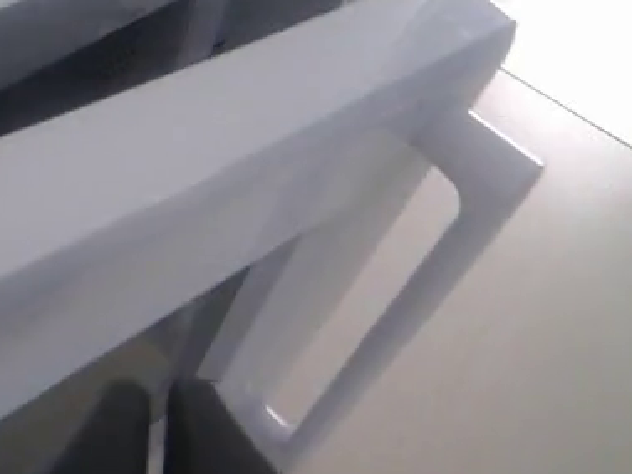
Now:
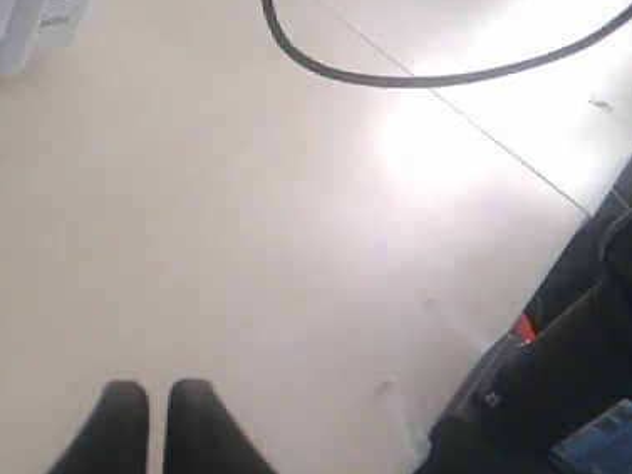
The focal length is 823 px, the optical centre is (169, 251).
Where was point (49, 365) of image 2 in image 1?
out of view
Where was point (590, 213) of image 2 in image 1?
out of view
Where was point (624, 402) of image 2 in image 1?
out of view
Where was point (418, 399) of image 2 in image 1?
out of view
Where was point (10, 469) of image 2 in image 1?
out of view
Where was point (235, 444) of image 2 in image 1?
on the gripper
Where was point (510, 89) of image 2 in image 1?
out of view
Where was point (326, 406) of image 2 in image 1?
out of view
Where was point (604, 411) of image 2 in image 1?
out of view
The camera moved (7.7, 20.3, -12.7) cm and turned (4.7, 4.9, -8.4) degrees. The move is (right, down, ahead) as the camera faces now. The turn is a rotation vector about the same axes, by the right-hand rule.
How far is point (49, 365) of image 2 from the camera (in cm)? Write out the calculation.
Same point in image 1: out of view, so can't triangulate
Depth by eye: about 43.4 cm
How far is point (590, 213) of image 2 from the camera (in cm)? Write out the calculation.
Same point in image 1: out of view, so can't triangulate
Depth by eye: about 80.9 cm
